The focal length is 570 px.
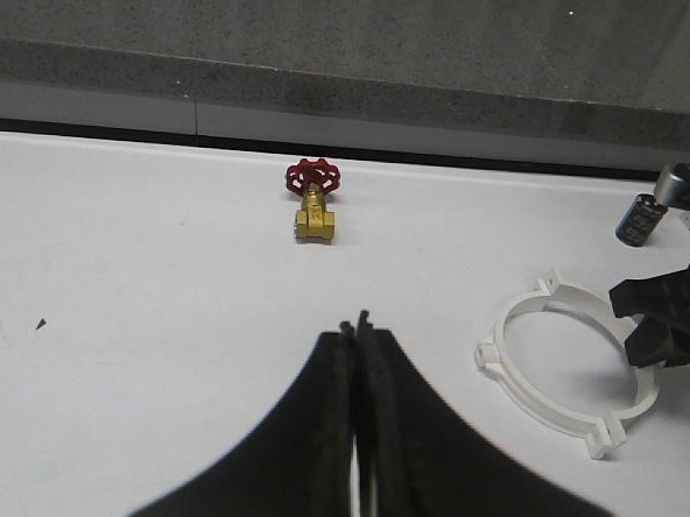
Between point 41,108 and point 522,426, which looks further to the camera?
point 41,108

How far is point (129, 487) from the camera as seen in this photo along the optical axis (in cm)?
34.0

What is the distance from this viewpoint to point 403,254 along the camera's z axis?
51.8 centimetres

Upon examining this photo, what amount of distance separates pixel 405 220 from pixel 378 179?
0.065m

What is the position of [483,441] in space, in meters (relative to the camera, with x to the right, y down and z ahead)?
(0.019, 0.025, 0.080)

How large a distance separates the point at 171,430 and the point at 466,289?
26.4 cm

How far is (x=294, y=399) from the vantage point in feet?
0.313

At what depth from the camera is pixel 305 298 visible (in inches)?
18.25

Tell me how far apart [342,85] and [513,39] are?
241 millimetres

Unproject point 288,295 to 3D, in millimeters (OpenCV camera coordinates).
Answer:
(-46, 30, 464)

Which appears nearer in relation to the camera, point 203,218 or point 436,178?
point 203,218

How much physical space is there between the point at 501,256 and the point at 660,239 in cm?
18.6

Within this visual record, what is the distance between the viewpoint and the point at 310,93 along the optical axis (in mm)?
553

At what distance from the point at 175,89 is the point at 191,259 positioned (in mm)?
177

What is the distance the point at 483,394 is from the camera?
42.3 cm

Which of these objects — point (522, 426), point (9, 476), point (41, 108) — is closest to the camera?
point (9, 476)

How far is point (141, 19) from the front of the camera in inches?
21.55

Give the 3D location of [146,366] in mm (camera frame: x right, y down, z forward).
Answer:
(-136, 73, 398)

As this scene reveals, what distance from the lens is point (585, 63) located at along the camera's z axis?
66.0cm

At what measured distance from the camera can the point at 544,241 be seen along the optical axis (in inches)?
22.07

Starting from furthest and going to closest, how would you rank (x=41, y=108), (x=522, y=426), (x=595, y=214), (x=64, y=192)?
(x=595, y=214) > (x=41, y=108) > (x=64, y=192) > (x=522, y=426)

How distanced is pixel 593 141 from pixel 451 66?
17.8 cm

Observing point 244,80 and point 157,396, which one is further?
point 244,80
